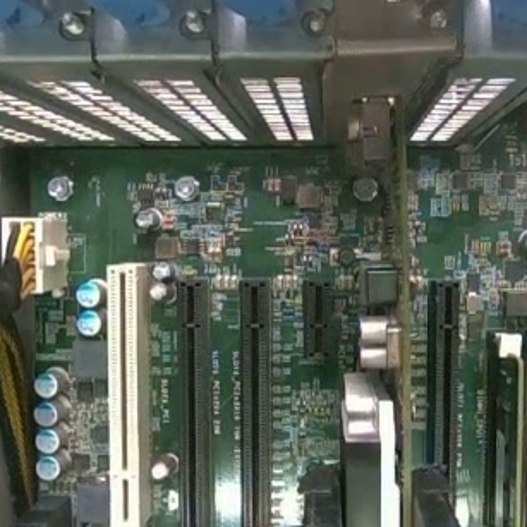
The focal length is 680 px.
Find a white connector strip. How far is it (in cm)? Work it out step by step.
Location: (129, 302)
Edge pixels: (109, 399), (150, 398)
Size in the image = sqrt((150 - 109)^2 + (399 - 398)^2) = 41 px
True size ≈ 1.3 cm
Depth = focal length * true size / size in the image = 680 * 1.3 / 41 = 21.6 cm
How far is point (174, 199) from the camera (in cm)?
22.3
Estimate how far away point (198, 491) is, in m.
0.225
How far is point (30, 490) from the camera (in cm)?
22.2
